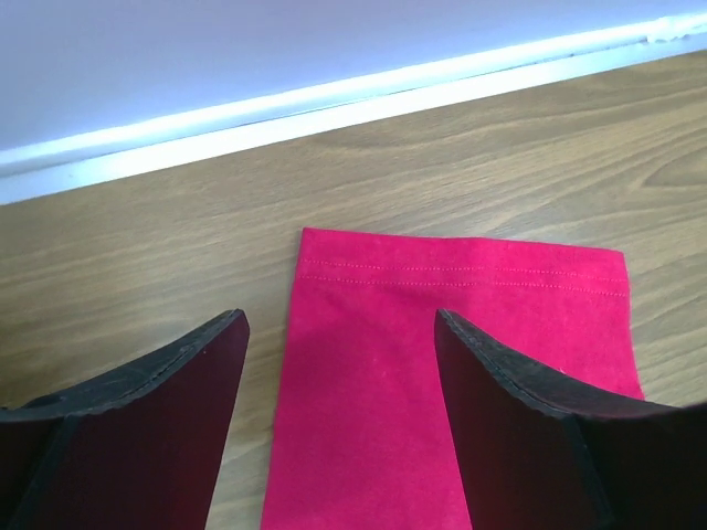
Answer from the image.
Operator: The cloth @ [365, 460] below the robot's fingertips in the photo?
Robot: yes
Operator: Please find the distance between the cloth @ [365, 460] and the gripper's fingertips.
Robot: 3.3 inches
